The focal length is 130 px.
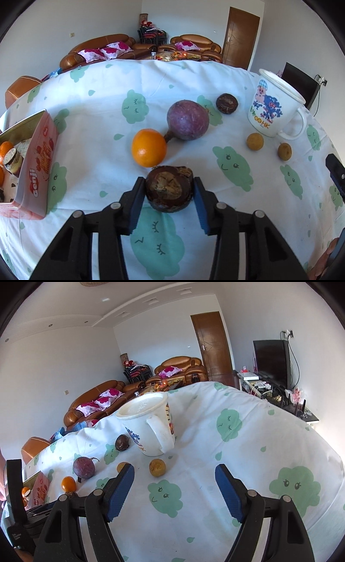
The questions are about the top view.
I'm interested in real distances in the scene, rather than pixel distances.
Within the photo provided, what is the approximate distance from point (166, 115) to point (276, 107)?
0.577 ft

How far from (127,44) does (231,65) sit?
2.980m

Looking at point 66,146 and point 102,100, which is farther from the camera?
point 102,100

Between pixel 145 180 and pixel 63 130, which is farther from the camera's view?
pixel 63 130

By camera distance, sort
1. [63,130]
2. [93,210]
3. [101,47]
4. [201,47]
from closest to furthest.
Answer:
1. [93,210]
2. [63,130]
3. [101,47]
4. [201,47]

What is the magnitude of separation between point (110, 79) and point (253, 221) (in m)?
0.263

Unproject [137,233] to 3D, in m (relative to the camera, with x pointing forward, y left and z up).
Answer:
(0.090, 0.030, -0.079)

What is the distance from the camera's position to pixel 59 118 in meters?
0.172

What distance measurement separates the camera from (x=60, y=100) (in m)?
0.179

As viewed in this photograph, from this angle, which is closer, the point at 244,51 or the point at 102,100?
the point at 102,100

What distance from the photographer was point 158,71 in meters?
0.215

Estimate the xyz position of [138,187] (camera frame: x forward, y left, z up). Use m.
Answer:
(0.094, 0.026, -0.036)

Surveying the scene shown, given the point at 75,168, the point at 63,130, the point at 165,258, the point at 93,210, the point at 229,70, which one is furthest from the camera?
the point at 229,70

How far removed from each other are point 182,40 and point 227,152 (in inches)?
147.09

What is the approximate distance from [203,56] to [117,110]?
3093mm

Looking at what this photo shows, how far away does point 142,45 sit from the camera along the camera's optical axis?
2.569 m

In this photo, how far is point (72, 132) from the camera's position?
16.0 cm

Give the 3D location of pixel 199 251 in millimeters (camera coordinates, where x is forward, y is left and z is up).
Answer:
(82, -24, -95)

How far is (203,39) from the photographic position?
107.49 inches

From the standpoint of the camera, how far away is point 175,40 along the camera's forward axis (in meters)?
2.824

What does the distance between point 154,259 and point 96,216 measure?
6.1 centimetres

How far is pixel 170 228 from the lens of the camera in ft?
0.316

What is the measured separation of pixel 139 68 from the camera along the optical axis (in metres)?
0.208
